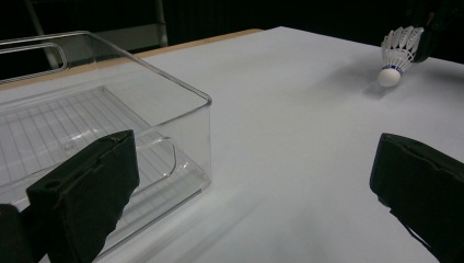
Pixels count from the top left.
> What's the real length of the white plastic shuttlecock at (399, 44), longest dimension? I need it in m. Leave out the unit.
0.084
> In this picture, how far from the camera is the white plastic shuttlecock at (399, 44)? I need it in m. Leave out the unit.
0.329
